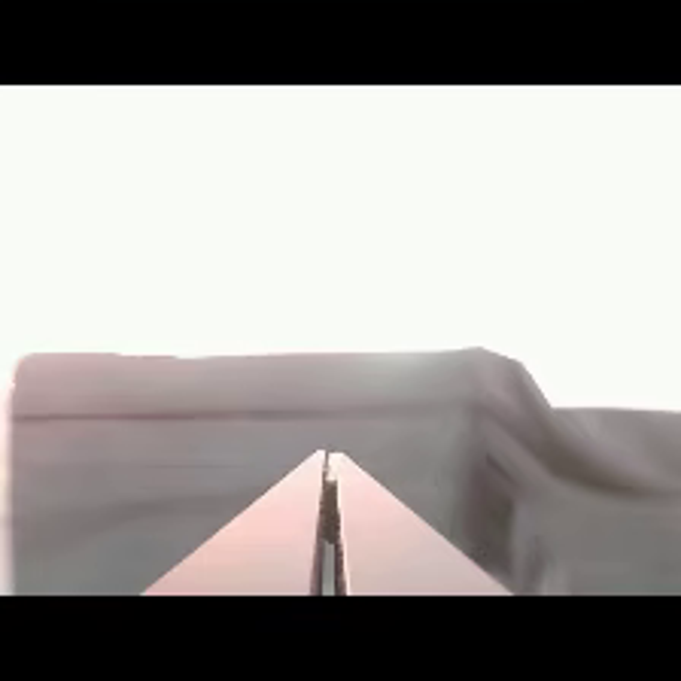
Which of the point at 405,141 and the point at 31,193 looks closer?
the point at 31,193

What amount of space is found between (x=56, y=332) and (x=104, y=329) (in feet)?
0.075

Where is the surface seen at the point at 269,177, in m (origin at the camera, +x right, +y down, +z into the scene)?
(-0.025, -0.093, 0.386)

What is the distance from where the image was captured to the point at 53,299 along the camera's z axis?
32.6 centimetres

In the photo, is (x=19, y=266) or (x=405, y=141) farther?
(x=405, y=141)

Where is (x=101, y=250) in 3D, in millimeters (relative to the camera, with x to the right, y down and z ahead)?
(-99, -47, 336)

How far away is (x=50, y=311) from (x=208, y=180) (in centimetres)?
10.0

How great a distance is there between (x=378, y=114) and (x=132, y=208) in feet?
0.543

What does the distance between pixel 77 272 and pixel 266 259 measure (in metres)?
0.105

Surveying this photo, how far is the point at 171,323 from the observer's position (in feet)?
1.207

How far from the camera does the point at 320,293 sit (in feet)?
1.397

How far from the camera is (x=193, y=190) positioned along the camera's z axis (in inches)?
14.11

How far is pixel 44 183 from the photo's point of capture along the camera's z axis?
1.018 feet

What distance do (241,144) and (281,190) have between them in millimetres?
35

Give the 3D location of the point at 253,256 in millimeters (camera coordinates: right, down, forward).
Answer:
(-34, -52, 392)

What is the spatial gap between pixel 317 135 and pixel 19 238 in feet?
0.560

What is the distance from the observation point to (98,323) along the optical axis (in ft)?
1.126

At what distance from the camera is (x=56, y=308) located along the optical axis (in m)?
0.329

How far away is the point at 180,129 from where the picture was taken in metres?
0.345

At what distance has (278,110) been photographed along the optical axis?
37.9 centimetres
